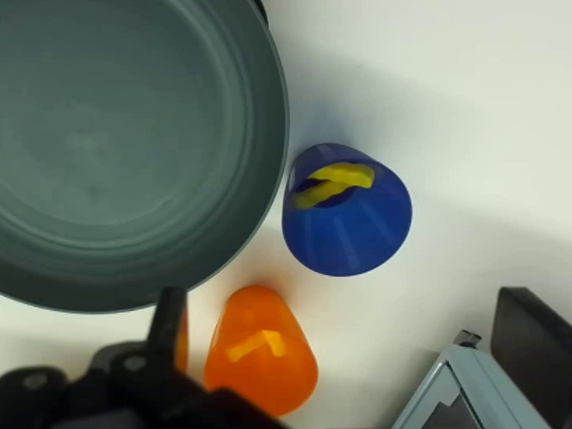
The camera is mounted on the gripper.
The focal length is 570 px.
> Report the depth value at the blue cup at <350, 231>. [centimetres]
39.6 centimeters
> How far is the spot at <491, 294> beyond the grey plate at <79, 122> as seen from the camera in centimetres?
10.2 centimeters
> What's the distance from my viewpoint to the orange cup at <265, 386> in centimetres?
41.2 centimeters
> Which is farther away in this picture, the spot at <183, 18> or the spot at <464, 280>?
the spot at <464, 280>
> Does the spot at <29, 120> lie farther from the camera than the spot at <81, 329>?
no
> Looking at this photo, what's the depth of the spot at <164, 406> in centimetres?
9.4 centimeters
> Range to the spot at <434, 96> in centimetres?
39.8 centimeters
